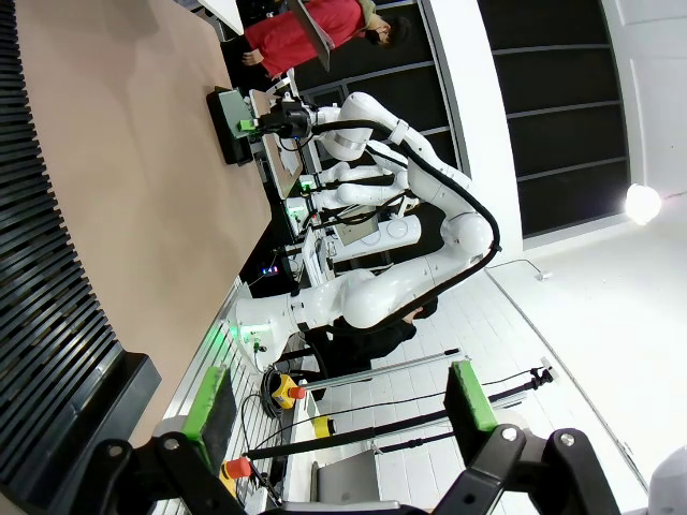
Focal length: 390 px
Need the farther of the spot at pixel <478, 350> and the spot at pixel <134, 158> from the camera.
The spot at pixel <478, 350>.
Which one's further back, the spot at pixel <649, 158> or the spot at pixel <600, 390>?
The spot at pixel <649, 158>.
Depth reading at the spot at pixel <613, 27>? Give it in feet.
12.5 ft.
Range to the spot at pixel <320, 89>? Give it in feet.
14.7 ft.
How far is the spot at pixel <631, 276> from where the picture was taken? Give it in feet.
12.3 ft.
